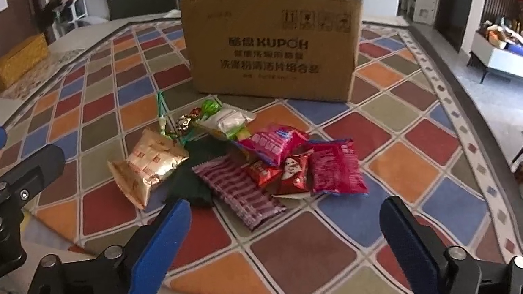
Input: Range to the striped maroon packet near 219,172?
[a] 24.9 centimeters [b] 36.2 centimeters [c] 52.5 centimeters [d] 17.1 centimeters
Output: [a] 24.9 centimeters
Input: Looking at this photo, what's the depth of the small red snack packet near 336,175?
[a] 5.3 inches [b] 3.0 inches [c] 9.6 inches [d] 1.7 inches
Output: [c] 9.6 inches
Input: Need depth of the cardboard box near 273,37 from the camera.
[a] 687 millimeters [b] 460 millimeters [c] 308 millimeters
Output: [c] 308 millimeters
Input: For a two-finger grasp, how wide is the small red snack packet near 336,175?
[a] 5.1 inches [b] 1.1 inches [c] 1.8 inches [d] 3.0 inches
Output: [c] 1.8 inches
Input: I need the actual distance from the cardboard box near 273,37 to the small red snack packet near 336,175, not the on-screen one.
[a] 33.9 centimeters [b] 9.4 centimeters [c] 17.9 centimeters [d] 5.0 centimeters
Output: [c] 17.9 centimeters
